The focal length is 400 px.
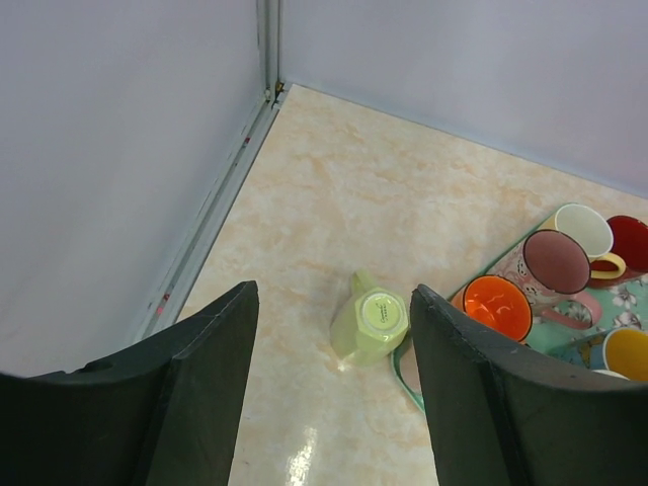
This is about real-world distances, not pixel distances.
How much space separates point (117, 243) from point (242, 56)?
0.35 meters

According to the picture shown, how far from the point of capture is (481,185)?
670mm

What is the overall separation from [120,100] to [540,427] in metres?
0.42

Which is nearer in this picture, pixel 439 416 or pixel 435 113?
pixel 439 416

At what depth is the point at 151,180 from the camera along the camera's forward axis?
0.47 metres

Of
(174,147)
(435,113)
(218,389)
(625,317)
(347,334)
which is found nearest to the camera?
(218,389)

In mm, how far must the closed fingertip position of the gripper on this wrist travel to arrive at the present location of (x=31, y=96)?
274

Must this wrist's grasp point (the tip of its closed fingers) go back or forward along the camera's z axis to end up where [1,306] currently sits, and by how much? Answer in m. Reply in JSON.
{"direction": "forward", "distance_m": 0.158}

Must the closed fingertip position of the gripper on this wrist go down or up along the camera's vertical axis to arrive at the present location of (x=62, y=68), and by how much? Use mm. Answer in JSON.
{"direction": "up", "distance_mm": 150}

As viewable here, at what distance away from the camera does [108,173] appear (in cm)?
38.6

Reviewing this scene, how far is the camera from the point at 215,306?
4.61 inches

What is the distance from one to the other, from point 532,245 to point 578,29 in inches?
11.66

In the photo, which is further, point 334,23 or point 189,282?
point 334,23

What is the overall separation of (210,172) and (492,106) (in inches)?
18.77

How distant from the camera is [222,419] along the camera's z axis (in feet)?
0.35

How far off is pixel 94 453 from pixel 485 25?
64.4 centimetres

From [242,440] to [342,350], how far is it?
0.517ft

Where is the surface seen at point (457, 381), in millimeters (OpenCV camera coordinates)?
(29, 31, 90)

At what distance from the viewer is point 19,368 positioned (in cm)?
34.9

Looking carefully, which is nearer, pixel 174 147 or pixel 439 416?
pixel 439 416

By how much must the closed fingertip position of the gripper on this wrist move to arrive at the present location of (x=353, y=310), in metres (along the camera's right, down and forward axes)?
(0.026, 0.055, 0.290)

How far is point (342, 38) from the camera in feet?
2.06

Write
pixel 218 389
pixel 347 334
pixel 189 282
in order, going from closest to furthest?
pixel 218 389 → pixel 347 334 → pixel 189 282

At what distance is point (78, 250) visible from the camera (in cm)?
37.7

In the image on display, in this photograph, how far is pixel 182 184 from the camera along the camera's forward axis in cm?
55.4

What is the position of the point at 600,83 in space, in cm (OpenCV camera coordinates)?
(39.4, -23.2, 56.7)

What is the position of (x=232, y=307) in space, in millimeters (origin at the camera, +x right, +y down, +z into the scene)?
(-28, 19, 116)
